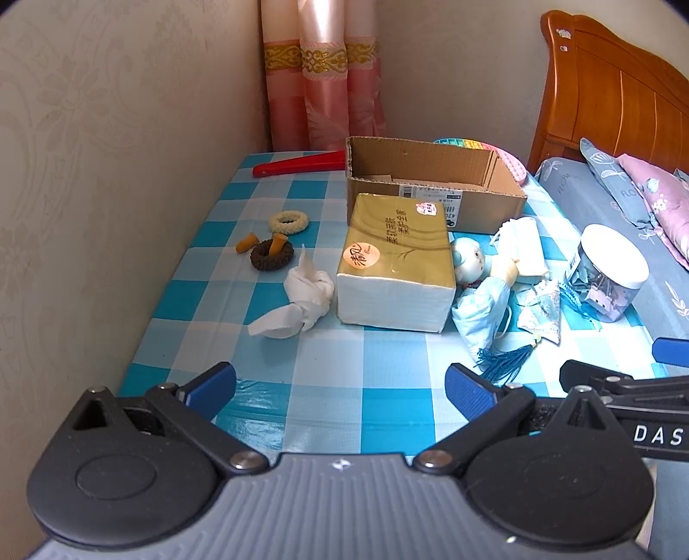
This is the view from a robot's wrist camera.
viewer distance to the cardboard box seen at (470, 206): 354 mm
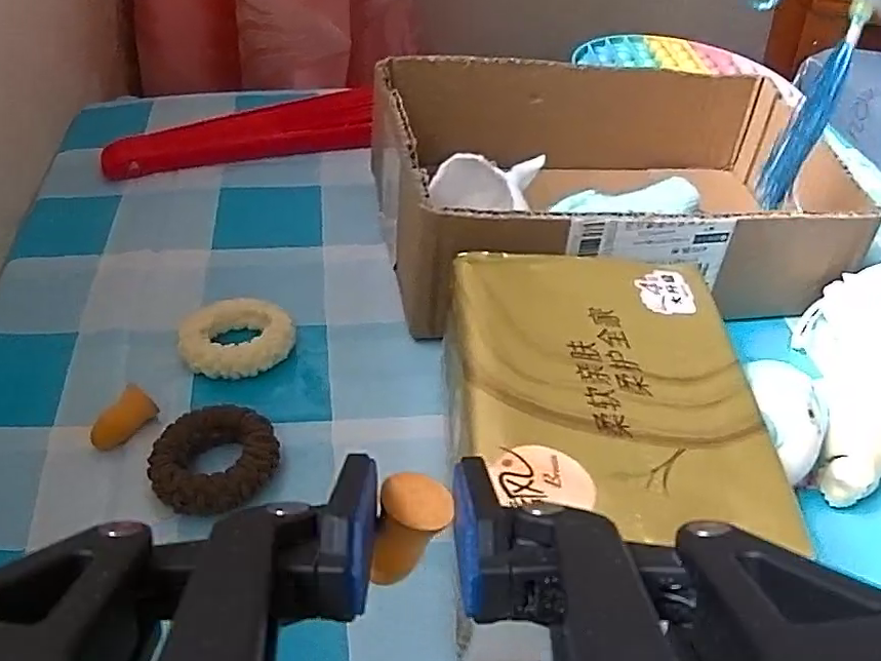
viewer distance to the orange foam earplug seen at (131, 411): 269 mm
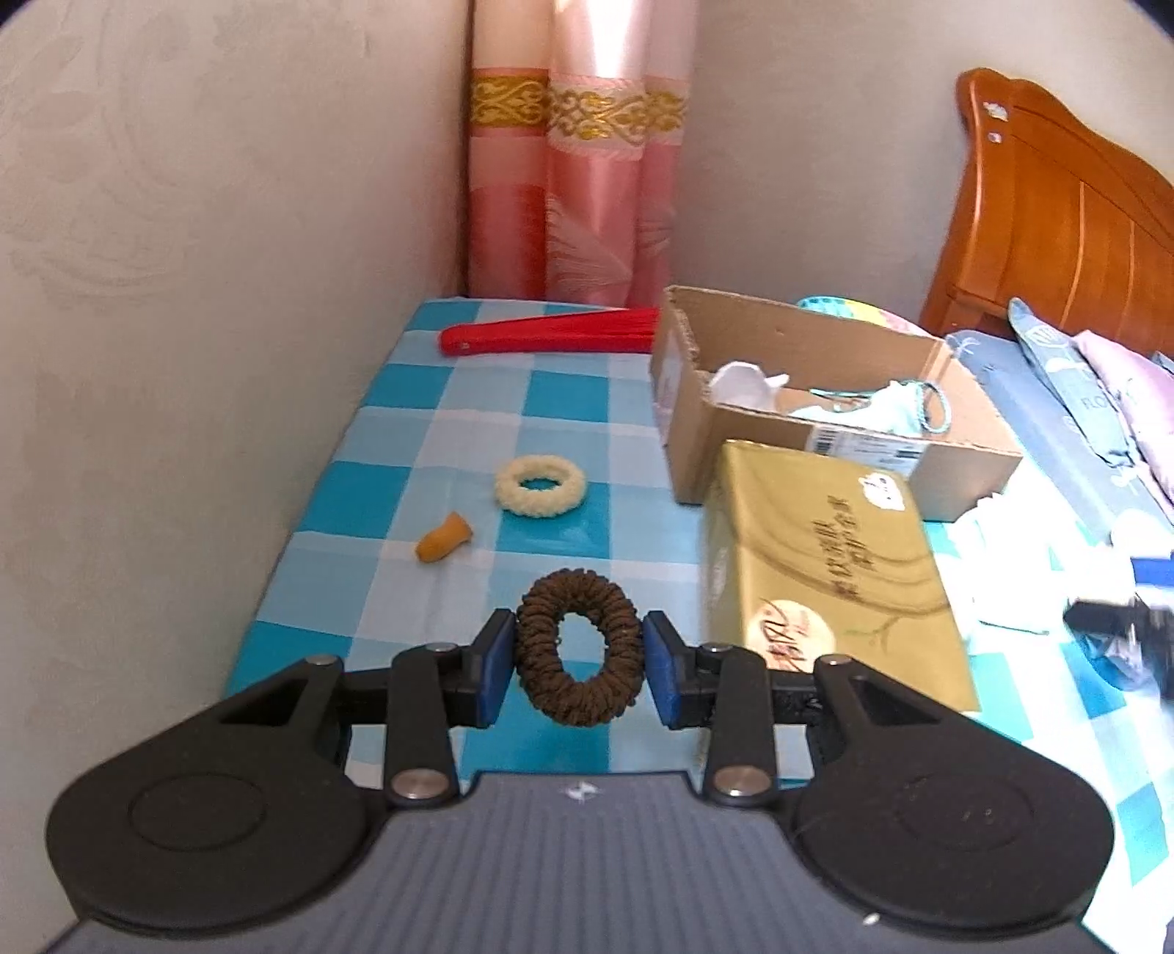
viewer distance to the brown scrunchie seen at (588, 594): 150 mm
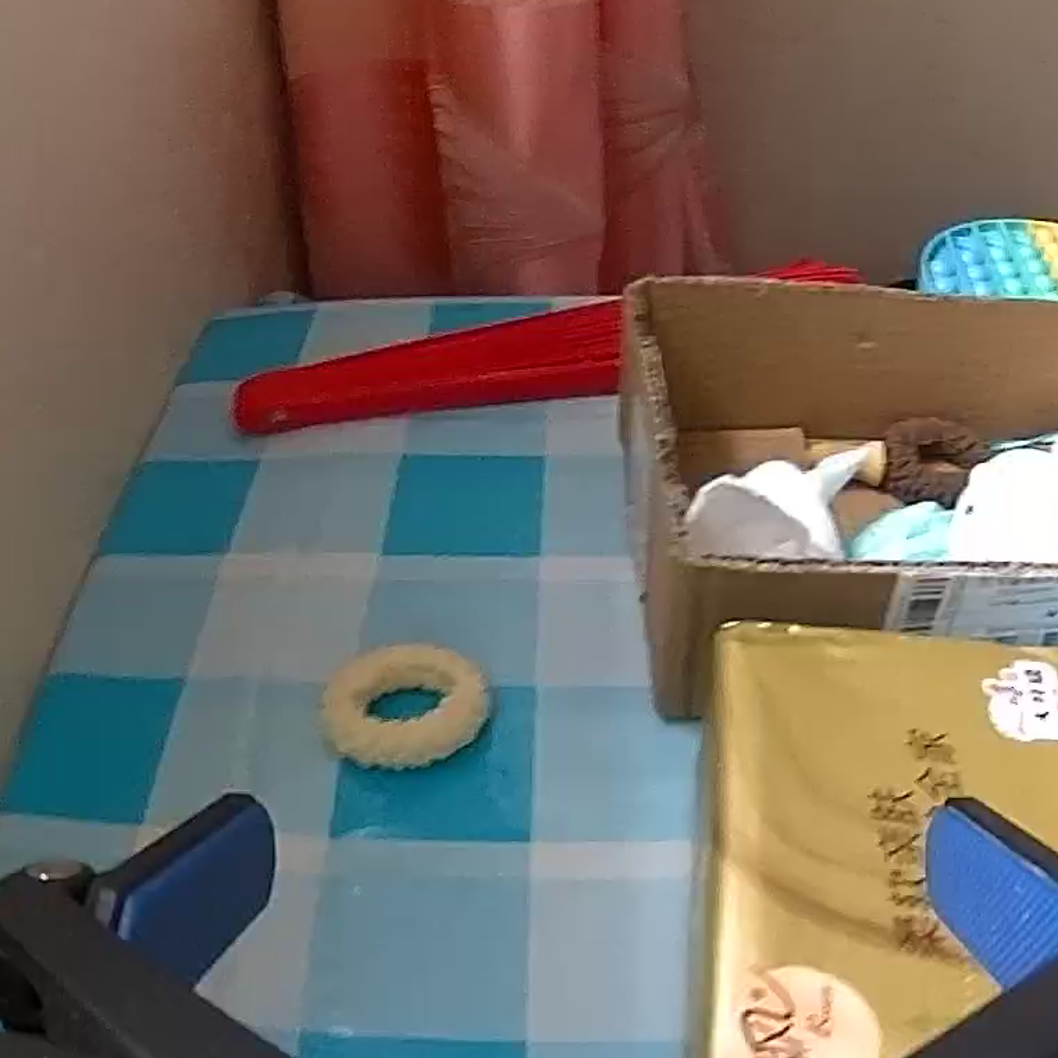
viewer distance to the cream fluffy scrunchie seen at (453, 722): 286 mm
